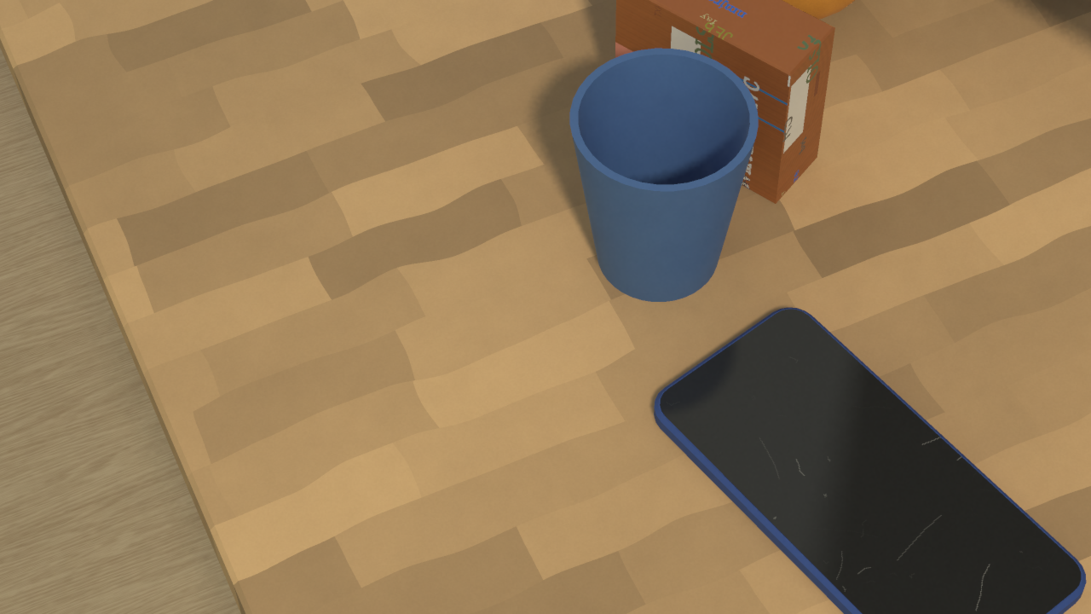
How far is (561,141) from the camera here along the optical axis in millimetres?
842

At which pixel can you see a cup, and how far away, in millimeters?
(661,142), 793 millimeters

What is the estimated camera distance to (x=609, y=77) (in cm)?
76.1

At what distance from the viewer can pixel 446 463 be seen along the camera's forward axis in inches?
29.69

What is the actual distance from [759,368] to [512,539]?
0.367 feet

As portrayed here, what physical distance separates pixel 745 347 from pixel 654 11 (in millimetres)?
131

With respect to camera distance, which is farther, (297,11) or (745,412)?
(297,11)

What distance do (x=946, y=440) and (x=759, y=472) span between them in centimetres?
6.9

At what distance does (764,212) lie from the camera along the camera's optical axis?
0.82 meters

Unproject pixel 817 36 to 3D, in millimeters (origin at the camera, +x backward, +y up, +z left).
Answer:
(-770, 100, -100)

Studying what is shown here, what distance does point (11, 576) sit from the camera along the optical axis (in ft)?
5.82

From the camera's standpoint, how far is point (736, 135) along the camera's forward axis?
76.2 cm

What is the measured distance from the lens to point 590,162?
73.2cm

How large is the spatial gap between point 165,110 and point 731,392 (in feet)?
0.88

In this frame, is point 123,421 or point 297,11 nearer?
point 297,11

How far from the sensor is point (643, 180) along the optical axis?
0.81 m

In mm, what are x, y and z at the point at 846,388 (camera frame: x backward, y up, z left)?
(-760, -30, -110)
